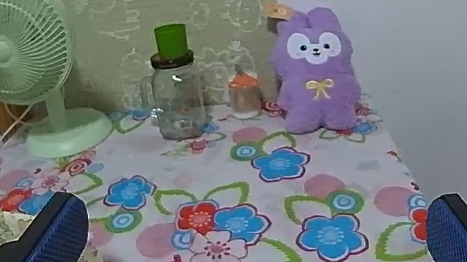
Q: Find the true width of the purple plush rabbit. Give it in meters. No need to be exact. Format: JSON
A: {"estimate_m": 0.12}
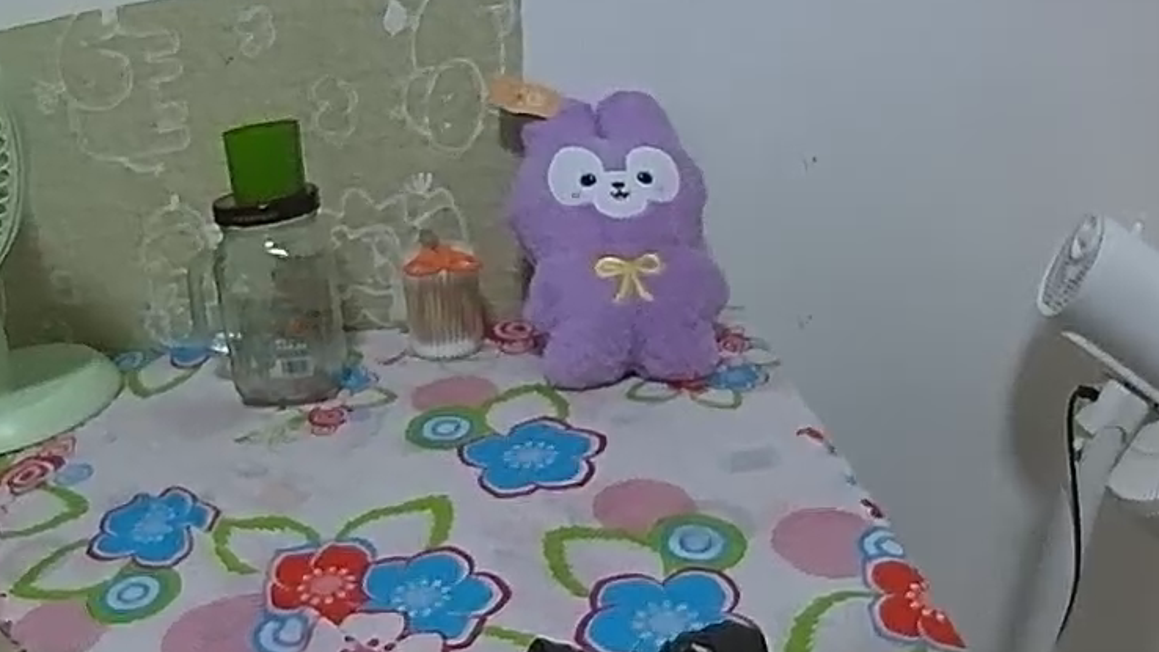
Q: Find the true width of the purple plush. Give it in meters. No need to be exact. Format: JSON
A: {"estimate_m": 0.12}
